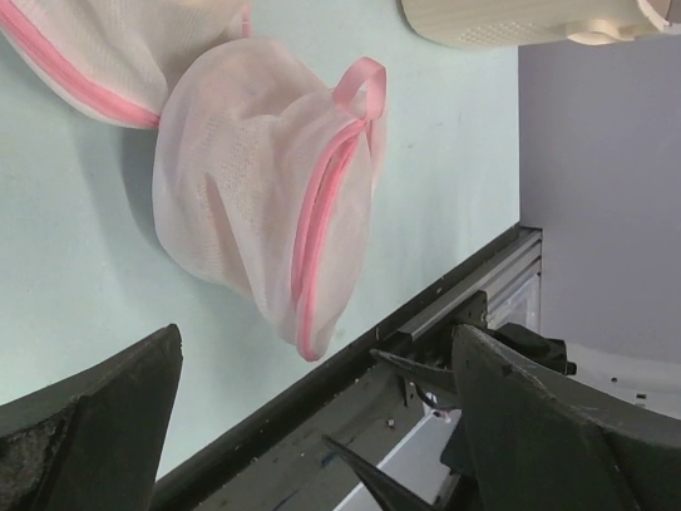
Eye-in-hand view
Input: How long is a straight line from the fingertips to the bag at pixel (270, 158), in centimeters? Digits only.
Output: 13.2
